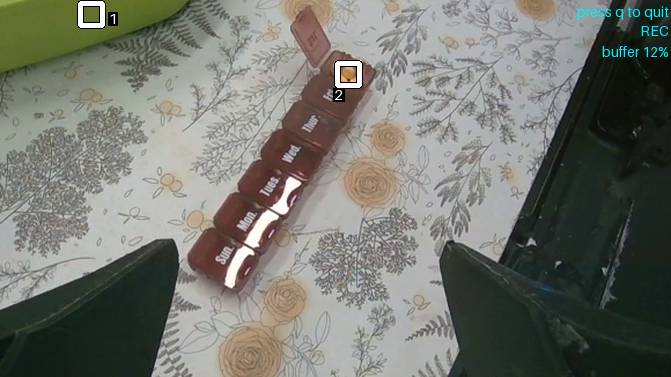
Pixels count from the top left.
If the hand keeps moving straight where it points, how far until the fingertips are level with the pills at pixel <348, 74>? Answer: 219 millimeters
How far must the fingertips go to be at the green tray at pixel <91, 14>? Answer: 267 millimeters
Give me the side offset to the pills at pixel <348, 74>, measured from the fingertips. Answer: 27 millimeters right
